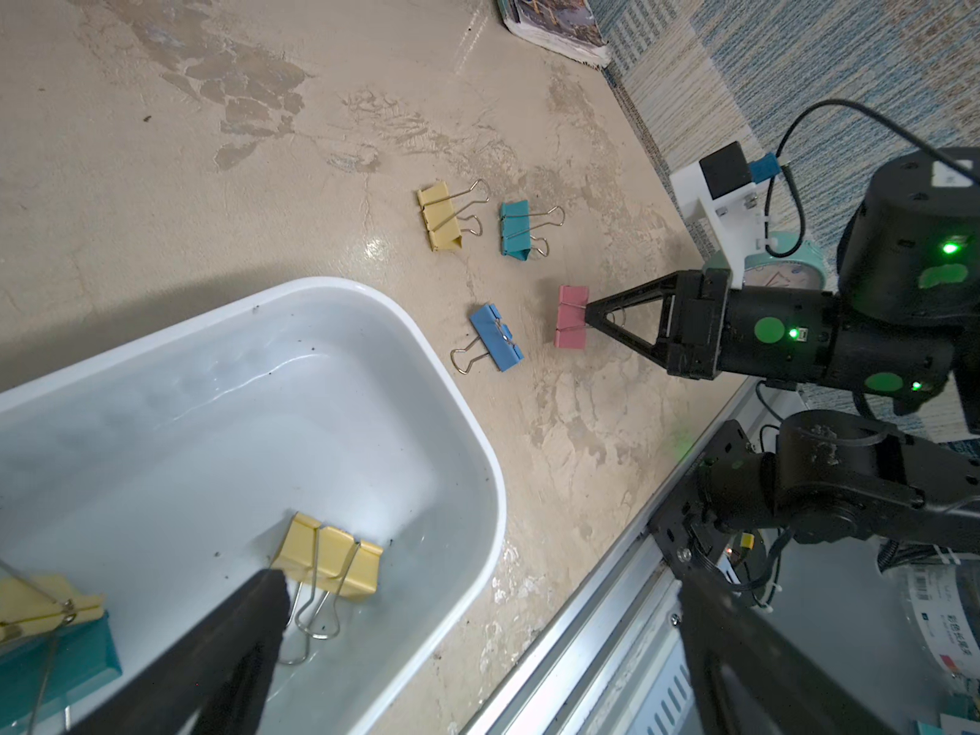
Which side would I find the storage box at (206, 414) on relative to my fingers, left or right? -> left
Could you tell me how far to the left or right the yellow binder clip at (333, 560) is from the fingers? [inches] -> 3.1 in to the left
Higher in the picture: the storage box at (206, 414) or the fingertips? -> the storage box at (206, 414)
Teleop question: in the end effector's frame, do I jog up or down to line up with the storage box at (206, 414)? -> down
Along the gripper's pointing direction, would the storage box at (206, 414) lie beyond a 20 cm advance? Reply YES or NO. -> NO
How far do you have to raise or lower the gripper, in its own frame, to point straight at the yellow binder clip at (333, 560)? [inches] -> 3.7 in down
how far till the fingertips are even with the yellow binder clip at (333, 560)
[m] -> 0.081 m
